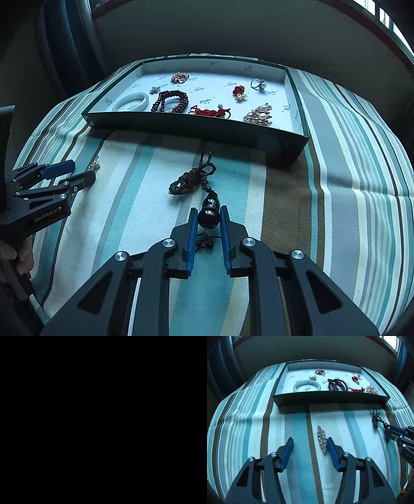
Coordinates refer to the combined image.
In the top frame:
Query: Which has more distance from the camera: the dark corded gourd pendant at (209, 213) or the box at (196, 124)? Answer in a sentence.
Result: Between the box at (196, 124) and the dark corded gourd pendant at (209, 213), the greater distance from the camera belongs to the box.
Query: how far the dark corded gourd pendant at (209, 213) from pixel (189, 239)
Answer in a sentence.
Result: The actual distance between the dark corded gourd pendant at (209, 213) and pixel (189, 239) is close to 0.035 m.
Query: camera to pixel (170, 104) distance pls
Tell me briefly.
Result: Along the camera's viewing axis, pixel (170, 104) is 0.224 m out.
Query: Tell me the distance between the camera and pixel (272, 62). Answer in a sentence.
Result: From the viewpoint of this photo, pixel (272, 62) is 0.412 m away.
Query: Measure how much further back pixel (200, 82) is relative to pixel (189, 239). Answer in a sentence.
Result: Pixel (200, 82) sits deeper in the scene than pixel (189, 239), by 0.178 m.
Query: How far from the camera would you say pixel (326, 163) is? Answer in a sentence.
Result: In this image, the depth of pixel (326, 163) is roughly 0.154 m.
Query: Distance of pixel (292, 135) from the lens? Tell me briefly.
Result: Pixel (292, 135) is at a depth of 0.136 m.
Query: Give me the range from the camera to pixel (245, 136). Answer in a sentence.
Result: Relative to the camera, pixel (245, 136) sits at a depth of 0.159 m.
